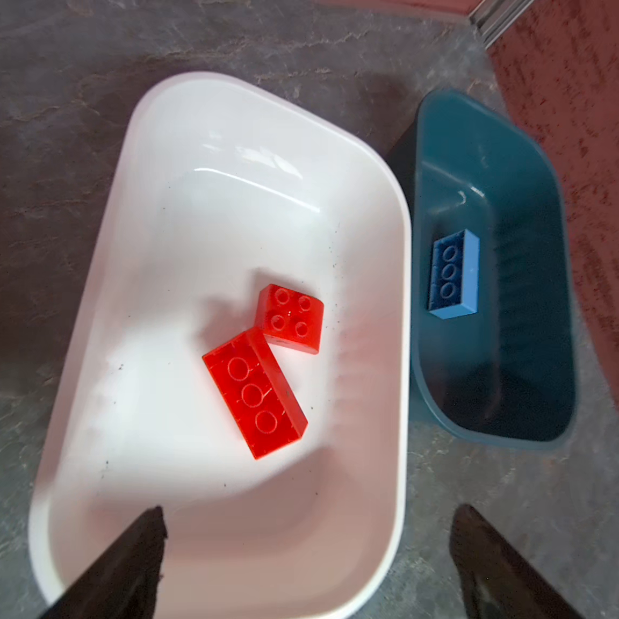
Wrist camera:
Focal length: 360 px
If the studded blue brick at pixel (456, 249) is to end up where the long red lego at pixel (244, 370) is now, must it go left or right in the camera view? -> left
If the photo were read like a map with north at the top, which of the studded blue brick at pixel (456, 249) or the long red lego at pixel (244, 370) would be further north? -> the studded blue brick
If I tell someone standing where the camera is to look right of the long red lego at pixel (244, 370) to find the studded blue brick at pixel (456, 249), is that correct advice? -> yes
